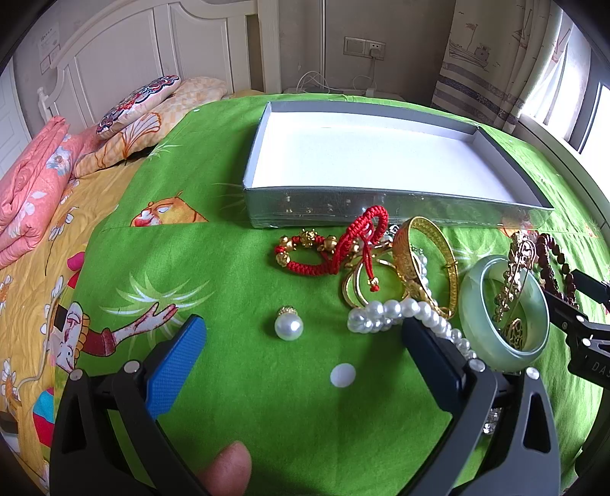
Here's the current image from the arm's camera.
The pearl located at [289, 324] is approximately 1.3 centimeters in width.
Looking at the shallow grey box located at [323, 161] and the pearl located at [289, 324], what sits nearer the lens is the pearl.
From the shallow grey box located at [323, 161] to the green printed cloth located at [314, 436] it is 19.9 centimeters.
